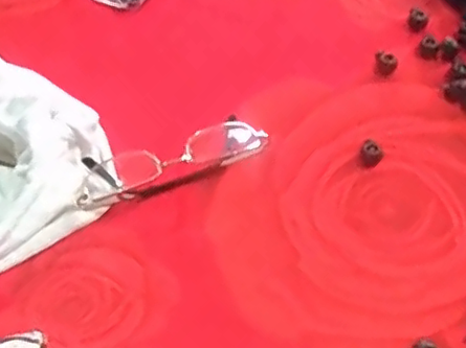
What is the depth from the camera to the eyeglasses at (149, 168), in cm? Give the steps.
Edge pixels: (82, 191), (268, 142)
True size across the view ~ 13.3 cm
Size in the image = sqrt((268 - 82)**2 + (191 - 142)**2) = 192 px
Focal length ~ 630 px
Depth = focal length * true size / size in the image = 630 * 13.3 / 192 = 43.6 cm
